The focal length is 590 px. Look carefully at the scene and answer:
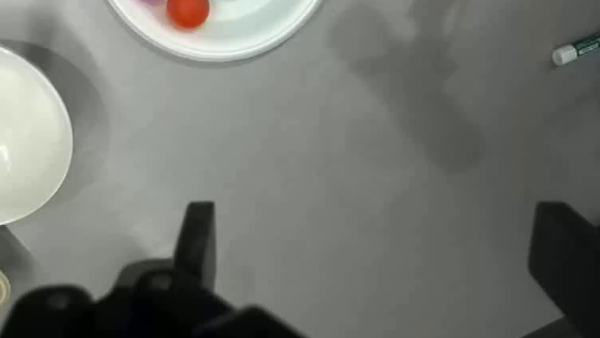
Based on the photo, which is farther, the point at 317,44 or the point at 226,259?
the point at 226,259

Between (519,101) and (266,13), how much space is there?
30.4 centimetres

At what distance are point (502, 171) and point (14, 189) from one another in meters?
0.531

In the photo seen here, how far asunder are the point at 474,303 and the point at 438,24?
1.228 ft

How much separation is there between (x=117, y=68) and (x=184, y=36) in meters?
0.073

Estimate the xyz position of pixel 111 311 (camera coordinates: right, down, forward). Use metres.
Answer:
(-0.037, 0.028, 0.113)

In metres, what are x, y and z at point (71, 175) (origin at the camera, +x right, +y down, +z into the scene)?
(-0.238, 0.007, 0.596)

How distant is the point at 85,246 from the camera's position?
0.635m

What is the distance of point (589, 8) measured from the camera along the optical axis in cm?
63.9

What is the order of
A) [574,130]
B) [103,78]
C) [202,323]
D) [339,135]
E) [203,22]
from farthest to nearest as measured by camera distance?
[574,130] > [339,135] > [103,78] > [203,22] > [202,323]

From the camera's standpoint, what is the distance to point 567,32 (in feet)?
2.116

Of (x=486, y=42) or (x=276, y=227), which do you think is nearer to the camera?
(x=486, y=42)

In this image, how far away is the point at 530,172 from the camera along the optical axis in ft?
2.340

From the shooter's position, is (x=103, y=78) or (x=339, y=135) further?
(x=339, y=135)

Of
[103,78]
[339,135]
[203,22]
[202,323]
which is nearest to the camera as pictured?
[202,323]

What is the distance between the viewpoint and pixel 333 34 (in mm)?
592

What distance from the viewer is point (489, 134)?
2.228ft

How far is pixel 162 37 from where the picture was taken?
0.549m

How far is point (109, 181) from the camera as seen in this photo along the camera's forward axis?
608mm

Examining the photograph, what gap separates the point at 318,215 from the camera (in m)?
0.679

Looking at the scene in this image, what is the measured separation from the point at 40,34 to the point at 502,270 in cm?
60.7

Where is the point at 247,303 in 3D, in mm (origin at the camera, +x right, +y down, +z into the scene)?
(-64, 162, 712)

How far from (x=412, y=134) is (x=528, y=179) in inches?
6.43
